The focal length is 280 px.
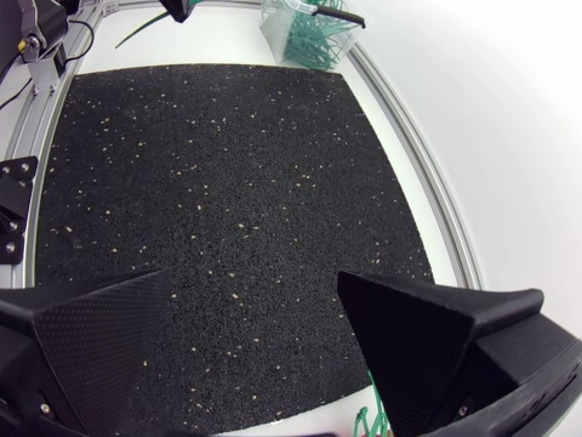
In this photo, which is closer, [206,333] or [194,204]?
[206,333]

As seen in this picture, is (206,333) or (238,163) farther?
(238,163)

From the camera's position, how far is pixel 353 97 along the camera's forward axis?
0.555 m

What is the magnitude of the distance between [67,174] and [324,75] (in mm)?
542

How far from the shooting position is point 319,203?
0.407 m

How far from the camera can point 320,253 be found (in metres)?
0.375

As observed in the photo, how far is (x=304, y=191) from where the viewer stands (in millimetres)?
407

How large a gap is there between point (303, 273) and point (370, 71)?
54.5cm

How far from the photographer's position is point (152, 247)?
0.993 ft

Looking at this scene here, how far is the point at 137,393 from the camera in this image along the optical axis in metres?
0.227

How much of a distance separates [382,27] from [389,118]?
27.3 centimetres

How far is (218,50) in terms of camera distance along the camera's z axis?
510 mm

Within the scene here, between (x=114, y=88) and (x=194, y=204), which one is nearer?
(x=194, y=204)

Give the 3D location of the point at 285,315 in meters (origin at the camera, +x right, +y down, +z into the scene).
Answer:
(-0.005, 0.118, 0.325)

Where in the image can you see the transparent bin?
(300, 29)

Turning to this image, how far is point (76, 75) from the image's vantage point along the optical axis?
1.175ft

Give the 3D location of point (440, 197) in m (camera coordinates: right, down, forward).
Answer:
(0.300, -0.038, 0.492)

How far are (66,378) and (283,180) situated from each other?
0.381 metres
